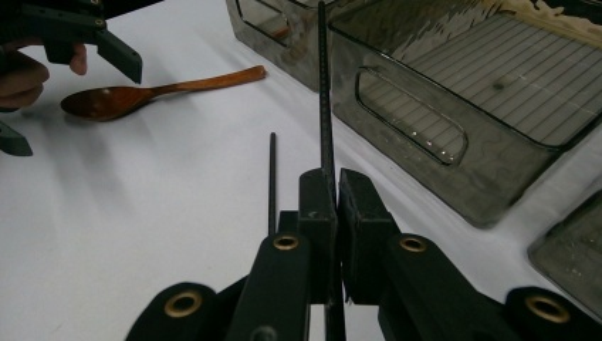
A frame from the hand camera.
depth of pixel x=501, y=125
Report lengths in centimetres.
Approx. 13.9cm
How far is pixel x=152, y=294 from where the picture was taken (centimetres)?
Approx. 18.3cm
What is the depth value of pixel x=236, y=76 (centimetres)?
Approx. 29.9cm
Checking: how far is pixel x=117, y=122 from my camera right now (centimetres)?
Approx. 28.2cm
